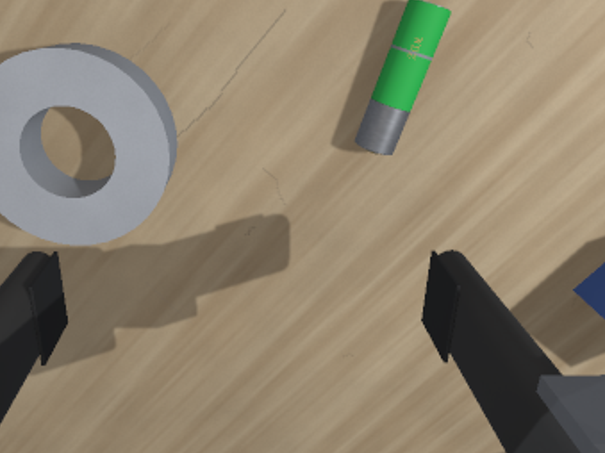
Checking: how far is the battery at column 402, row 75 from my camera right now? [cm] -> 17.5 cm
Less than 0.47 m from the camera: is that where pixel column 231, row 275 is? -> yes
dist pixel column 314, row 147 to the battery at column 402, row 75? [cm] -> 4.0 cm
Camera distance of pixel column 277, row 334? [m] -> 0.228 m
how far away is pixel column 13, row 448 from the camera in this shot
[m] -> 0.242 m
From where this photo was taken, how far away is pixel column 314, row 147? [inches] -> 7.7 in
